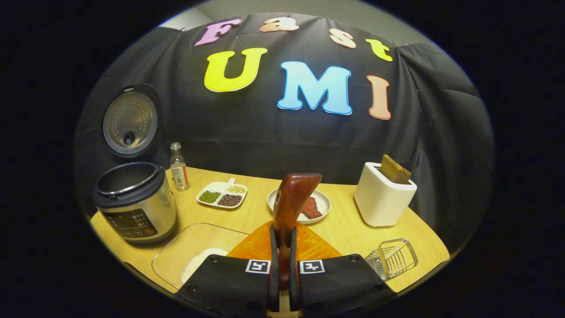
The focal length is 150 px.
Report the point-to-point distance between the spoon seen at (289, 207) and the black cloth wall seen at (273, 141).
~58.4 centimetres
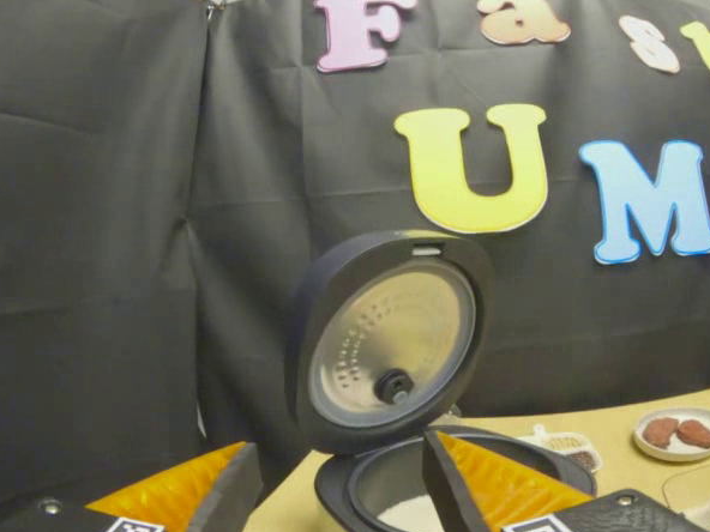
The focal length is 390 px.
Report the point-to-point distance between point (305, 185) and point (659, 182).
~87.6 centimetres
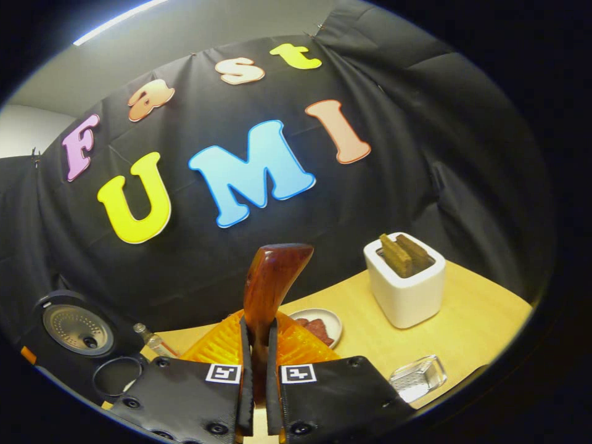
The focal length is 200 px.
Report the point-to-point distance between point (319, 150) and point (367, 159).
~21.1 centimetres
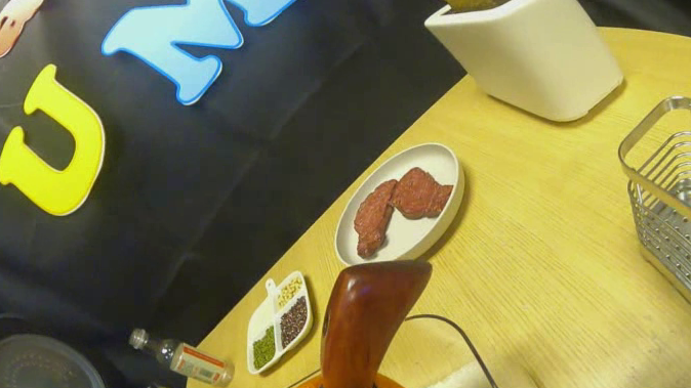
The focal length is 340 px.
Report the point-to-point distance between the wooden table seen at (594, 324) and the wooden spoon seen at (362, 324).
~19.5 centimetres
